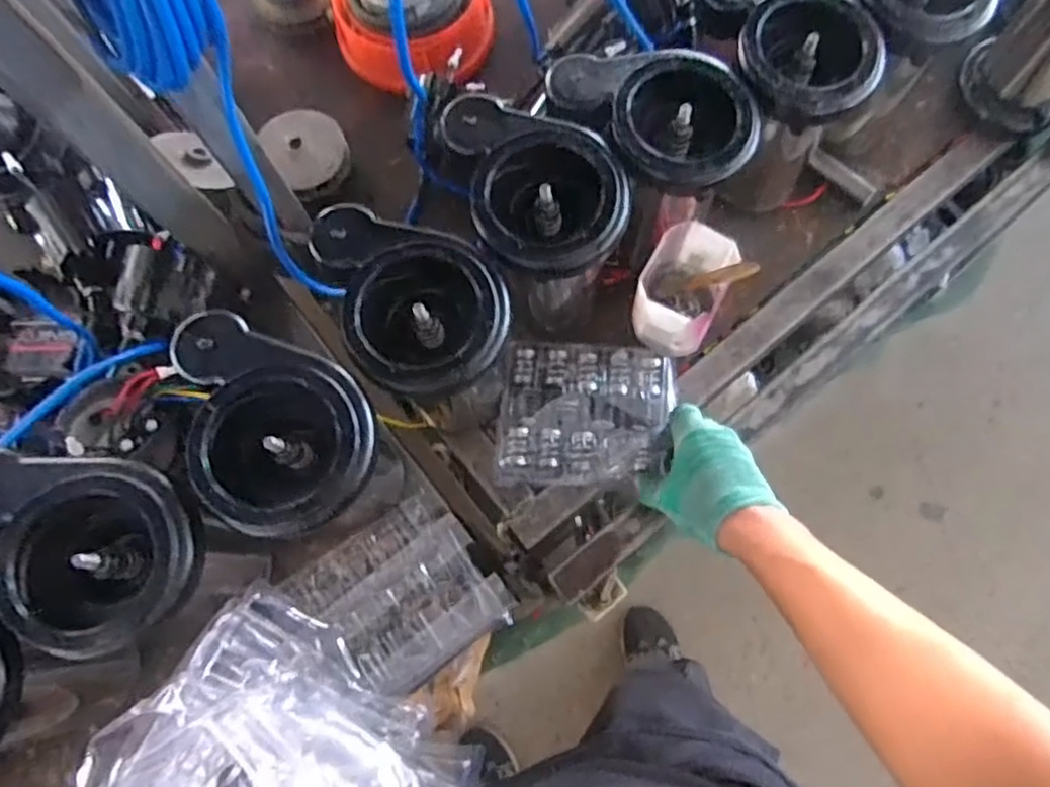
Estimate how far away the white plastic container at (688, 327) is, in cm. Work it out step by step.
Opposite edges: (712, 228), (651, 349)
Actual size ≈ 12.9 cm
Apparent size = √((712 − 651)² + (349 − 228)²) = 136 px
Focal length ≈ 670 px
Depth = focal length × actual size ÷ apparent size = 670 × 12.9 ÷ 136 = 63.6 cm
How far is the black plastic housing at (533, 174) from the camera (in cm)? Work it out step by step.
Opposite edges: (443, 156), (615, 156)
Actual size ≈ 13.5 cm
Apparent size = 615 − 443 = 172 px
Depth = focal length × actual size ÷ apparent size = 670 × 13.5 ÷ 172 = 52.6 cm
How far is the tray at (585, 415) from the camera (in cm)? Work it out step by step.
Opposite edges: (499, 405), (676, 405)
Actual size ≈ 16.2 cm
Apparent size = 676 − 499 = 177 px
Depth = focal length × actual size ÷ apparent size = 670 × 16.2 ÷ 177 = 61.3 cm
